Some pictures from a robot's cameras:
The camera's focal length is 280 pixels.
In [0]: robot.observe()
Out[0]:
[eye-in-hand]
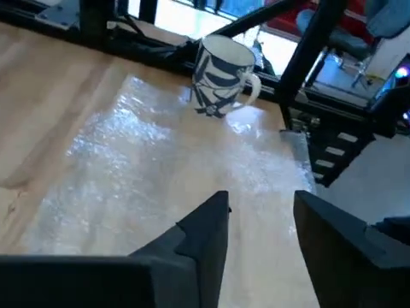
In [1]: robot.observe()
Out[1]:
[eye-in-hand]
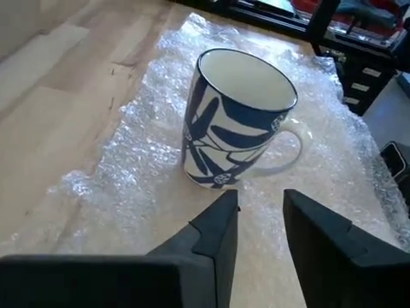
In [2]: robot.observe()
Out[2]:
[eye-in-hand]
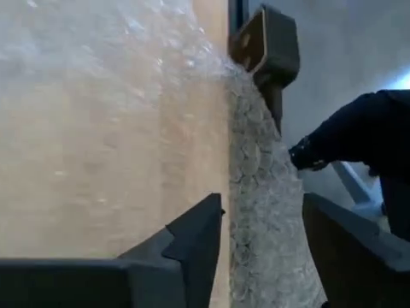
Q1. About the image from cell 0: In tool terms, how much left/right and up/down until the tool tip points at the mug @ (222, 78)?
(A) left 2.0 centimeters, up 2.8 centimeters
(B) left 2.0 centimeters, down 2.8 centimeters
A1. (A)

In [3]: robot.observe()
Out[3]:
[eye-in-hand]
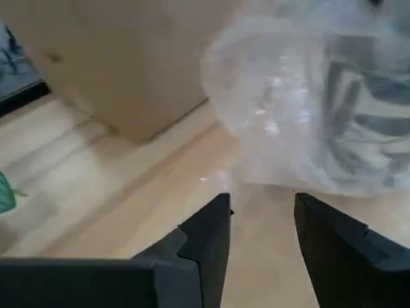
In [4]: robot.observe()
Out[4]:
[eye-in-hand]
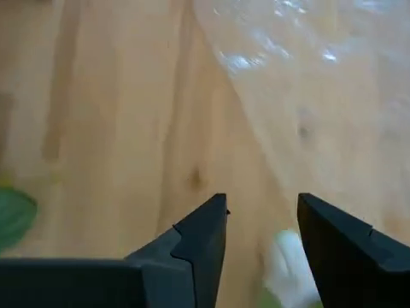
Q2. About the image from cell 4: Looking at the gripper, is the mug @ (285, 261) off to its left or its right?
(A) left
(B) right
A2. (B)

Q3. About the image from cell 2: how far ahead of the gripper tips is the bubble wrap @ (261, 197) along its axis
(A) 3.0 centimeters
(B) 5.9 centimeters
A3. (B)

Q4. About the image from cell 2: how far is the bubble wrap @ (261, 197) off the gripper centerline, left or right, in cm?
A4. Right 1.1 centimeters

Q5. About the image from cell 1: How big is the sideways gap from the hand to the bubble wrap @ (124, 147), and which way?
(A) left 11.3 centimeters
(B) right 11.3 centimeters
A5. (A)

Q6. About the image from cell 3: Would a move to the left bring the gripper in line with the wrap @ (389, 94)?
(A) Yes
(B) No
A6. (B)

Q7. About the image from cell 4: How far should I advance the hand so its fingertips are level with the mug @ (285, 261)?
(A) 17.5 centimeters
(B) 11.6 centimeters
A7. (B)

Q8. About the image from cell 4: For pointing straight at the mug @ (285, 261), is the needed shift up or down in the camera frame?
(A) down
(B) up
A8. (A)

